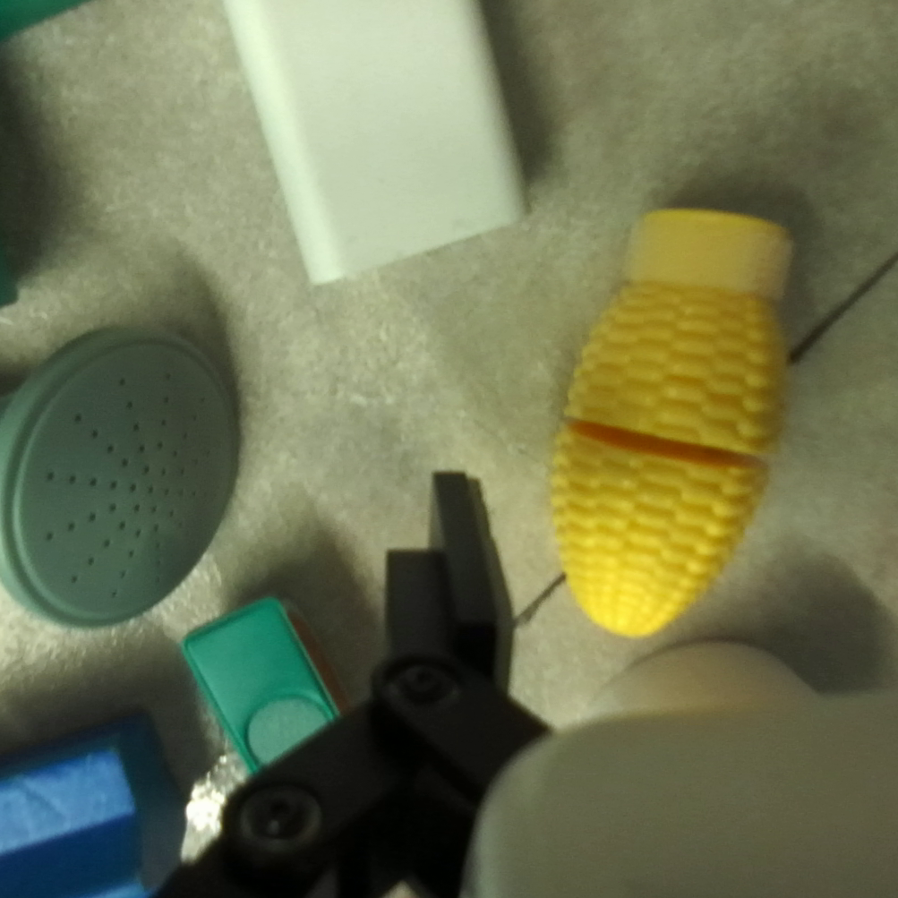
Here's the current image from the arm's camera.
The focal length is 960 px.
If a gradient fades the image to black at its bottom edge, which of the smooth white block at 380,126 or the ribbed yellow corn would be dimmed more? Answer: the ribbed yellow corn
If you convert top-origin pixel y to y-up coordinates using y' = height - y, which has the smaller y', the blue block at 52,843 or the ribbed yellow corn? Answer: the blue block
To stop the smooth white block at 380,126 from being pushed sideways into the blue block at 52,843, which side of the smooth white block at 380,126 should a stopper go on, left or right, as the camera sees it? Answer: left
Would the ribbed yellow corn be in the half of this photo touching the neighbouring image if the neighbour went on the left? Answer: no
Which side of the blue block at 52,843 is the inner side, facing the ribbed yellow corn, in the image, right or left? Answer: right
